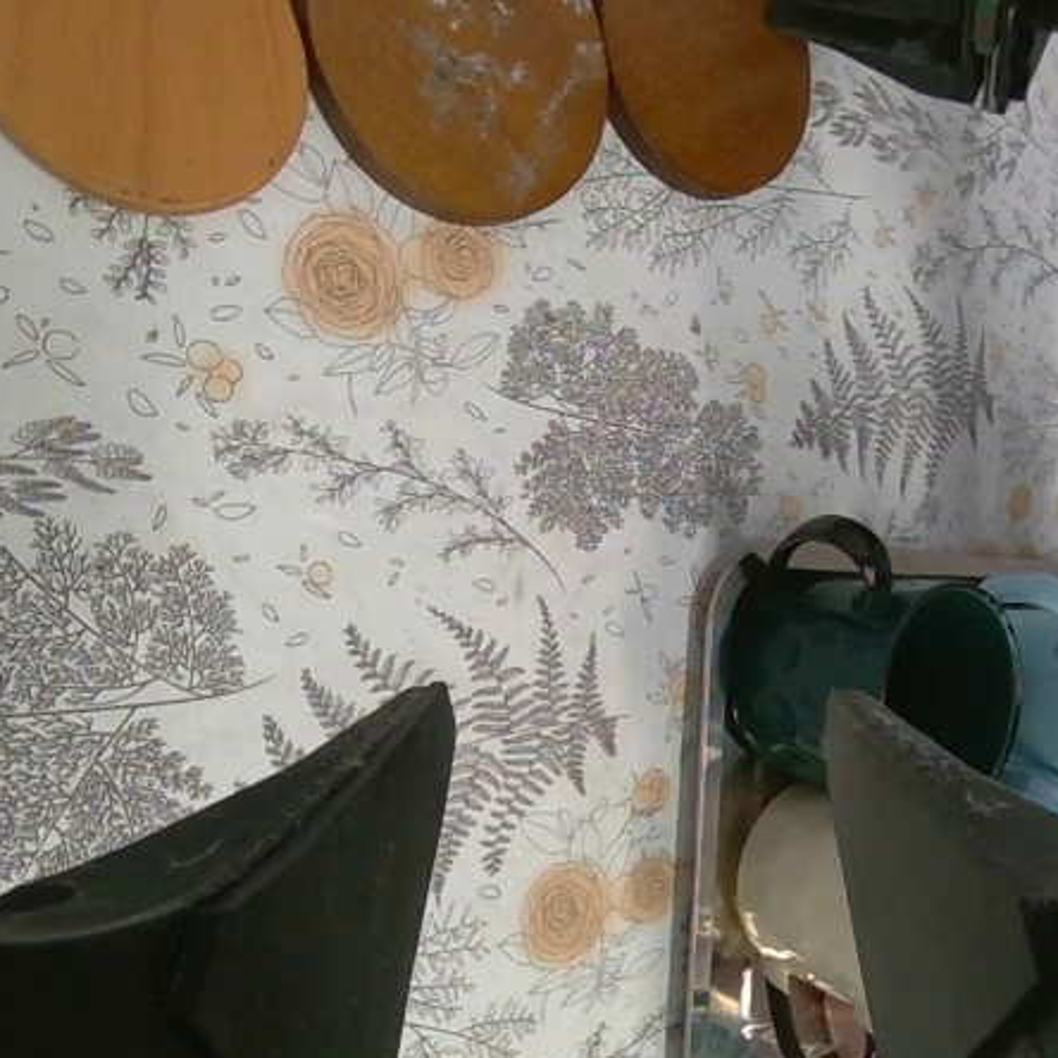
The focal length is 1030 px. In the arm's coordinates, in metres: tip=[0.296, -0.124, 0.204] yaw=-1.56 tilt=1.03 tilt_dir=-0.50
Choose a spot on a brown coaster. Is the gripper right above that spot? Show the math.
Brown coaster: at (141, 94)
Where the gripper would land: (221, 630)
Gap right in the image: about -0.023 m
Gap up in the image: about 0.146 m
Image right, in the arm's axes = (cos(yaw), sin(yaw)) = (cos(-1.56), sin(-1.56)) = (0.011, -1.000)
Image up, in the arm's axes = (-sin(yaw), cos(yaw)) = (1.000, 0.011)
Move = gap right * image right + gap up * image up = -0.023 * (0.011, -1.000) + 0.146 * (1.000, 0.011) = (0.146, 0.025) m
New position = tip + move = (0.296, -0.124) + (0.146, 0.025) = (0.442, -0.099) m
Length of the move = sqrt(0.146^2 + 0.025^2) = 0.148 m
Lined up (within 0.02 m)? 0.148 >= 0.02, so no
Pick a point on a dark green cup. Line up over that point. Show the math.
Dark green cup: at (816, 654)
Where the gripper would land: (221, 630)
Gap right in the image: about 0.204 m
Gap up in the image: about -0.015 m
Image right, in the arm's axes = (cos(yaw), sin(yaw)) = (cos(-1.56), sin(-1.56)) = (0.011, -1.000)
Image up, in the arm's axes = (-sin(yaw), cos(yaw)) = (1.000, 0.011)
Move = gap right * image right + gap up * image up = 0.204 * (0.011, -1.000) + (-0.015) * (1.000, 0.011) = (-0.013, -0.204) m
New position = tip + move = (0.296, -0.124) + (-0.013, -0.204) = (0.283, -0.328) m
Length of the move = sqrt((-0.013)^2 + (-0.204)^2) = 0.204 m
Lined up before moving (within 0.02 m)? 0.204 >= 0.02, so no
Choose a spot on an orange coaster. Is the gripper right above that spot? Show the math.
Orange coaster: at (708, 72)
Where the gripper would land: (221, 630)
Gap right in the image: about 0.175 m
Gap up in the image: about 0.207 m
Image right, in the arm's axes = (cos(yaw), sin(yaw)) = (cos(-1.56), sin(-1.56)) = (0.011, -1.000)
Image up, in the arm's axes = (-sin(yaw), cos(yaw)) = (1.000, 0.011)
Move = gap right * image right + gap up * image up = 0.175 * (0.011, -1.000) + 0.207 * (1.000, 0.011) = (0.209, -0.173) m
New position = tip + move = (0.296, -0.124) + (0.209, -0.173) = (0.505, -0.297) m
Length of the move = sqrt(0.209^2 + (-0.173)^2) = 0.271 m
Lined up (within 0.02 m)? 0.271 >= 0.02, so no
